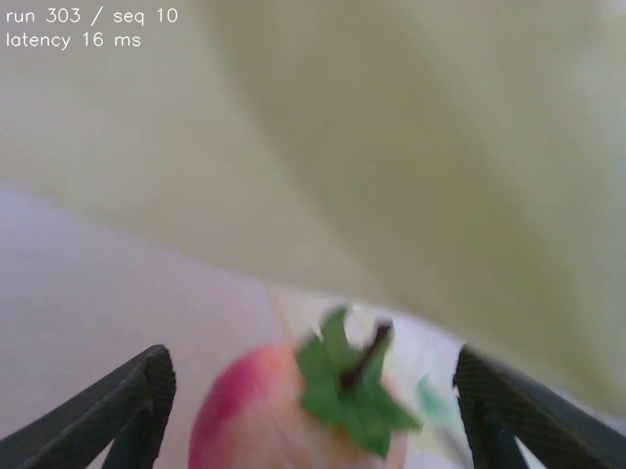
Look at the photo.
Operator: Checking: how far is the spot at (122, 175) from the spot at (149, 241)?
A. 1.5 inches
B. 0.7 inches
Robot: A
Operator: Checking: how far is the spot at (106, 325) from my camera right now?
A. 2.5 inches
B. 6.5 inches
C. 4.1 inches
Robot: B
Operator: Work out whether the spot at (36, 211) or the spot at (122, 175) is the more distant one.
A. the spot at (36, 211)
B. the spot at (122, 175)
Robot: B
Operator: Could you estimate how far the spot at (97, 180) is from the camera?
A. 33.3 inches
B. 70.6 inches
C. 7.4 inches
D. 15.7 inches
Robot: C
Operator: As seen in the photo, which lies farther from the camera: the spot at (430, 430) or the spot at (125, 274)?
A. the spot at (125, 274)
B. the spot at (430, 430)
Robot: B
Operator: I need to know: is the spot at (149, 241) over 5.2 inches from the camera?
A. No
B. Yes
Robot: B
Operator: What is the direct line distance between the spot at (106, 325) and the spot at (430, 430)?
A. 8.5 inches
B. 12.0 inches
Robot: A
